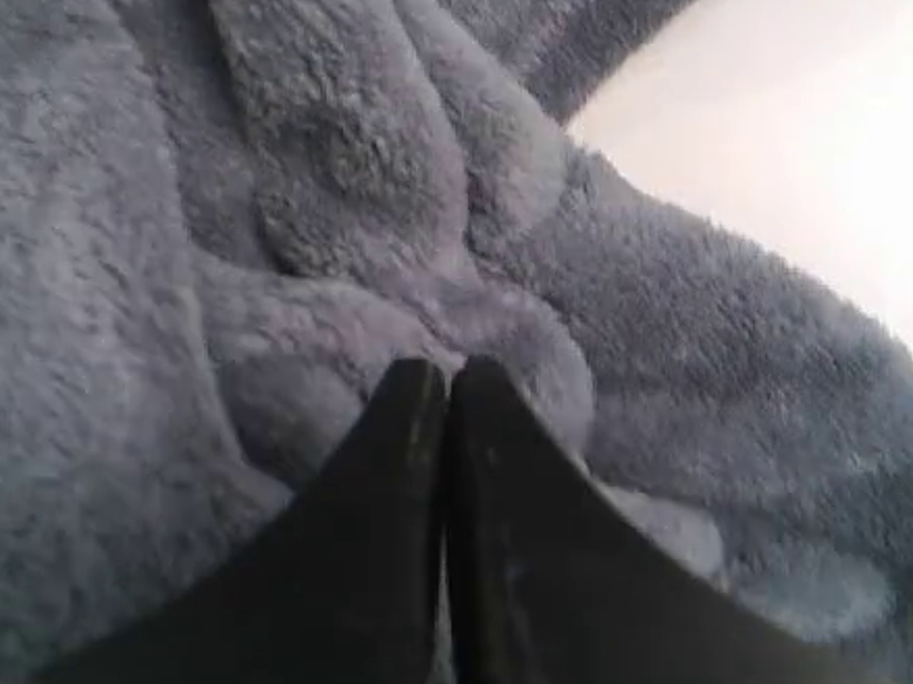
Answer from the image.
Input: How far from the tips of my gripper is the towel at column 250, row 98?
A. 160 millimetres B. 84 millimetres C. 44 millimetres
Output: B.
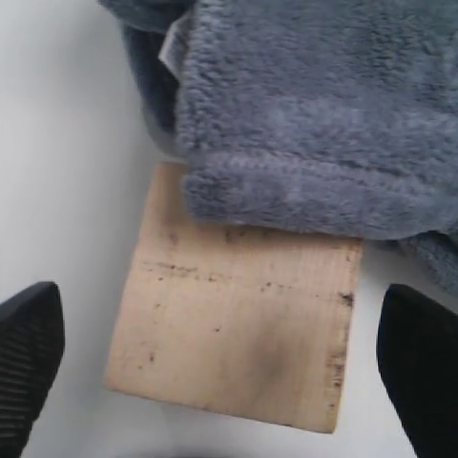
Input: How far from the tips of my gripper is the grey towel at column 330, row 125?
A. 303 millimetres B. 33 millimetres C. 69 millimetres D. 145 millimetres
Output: C.
